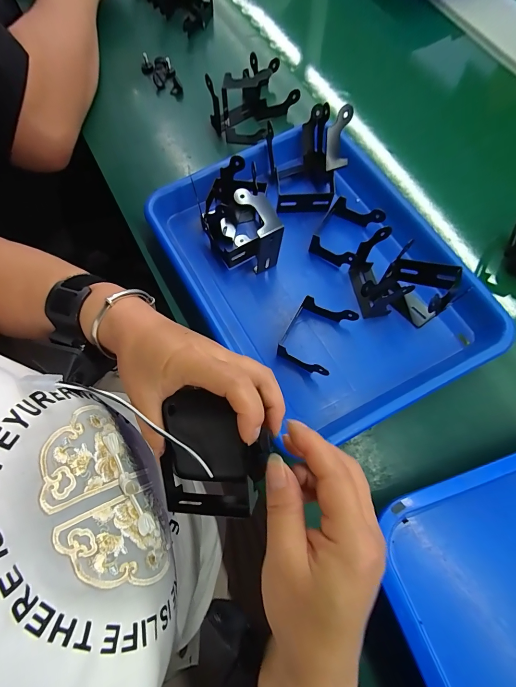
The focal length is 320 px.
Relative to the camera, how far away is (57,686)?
0.412 feet

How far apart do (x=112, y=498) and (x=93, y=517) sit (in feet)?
0.059

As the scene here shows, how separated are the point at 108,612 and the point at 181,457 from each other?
100 mm

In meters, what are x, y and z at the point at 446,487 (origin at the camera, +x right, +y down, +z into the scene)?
(0.141, 0.112, 0.244)

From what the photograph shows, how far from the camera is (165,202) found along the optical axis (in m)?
0.379

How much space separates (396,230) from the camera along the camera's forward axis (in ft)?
1.245

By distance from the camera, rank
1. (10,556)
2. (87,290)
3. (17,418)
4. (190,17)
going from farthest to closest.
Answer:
(190,17)
(87,290)
(17,418)
(10,556)

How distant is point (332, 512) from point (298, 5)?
1.476m

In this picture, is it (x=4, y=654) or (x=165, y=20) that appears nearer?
(x=4, y=654)

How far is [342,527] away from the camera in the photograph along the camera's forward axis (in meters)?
0.155

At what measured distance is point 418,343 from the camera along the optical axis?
0.340m

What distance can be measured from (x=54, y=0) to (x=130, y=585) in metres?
0.640

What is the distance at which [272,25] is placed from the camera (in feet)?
3.962

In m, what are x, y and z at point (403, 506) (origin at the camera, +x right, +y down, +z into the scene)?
(0.107, 0.125, 0.236)

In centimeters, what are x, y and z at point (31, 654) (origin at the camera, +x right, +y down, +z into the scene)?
(-11.2, 15.5, 12.7)

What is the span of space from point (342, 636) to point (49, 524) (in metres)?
0.171

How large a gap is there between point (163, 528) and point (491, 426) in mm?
310

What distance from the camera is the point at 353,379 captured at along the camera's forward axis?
31.9 centimetres

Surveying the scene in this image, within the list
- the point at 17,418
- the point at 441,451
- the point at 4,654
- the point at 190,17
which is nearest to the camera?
the point at 4,654

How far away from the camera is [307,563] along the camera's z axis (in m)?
0.153

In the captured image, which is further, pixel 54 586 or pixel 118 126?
pixel 118 126

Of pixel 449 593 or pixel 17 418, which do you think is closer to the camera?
pixel 17 418

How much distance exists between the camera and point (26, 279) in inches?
10.10
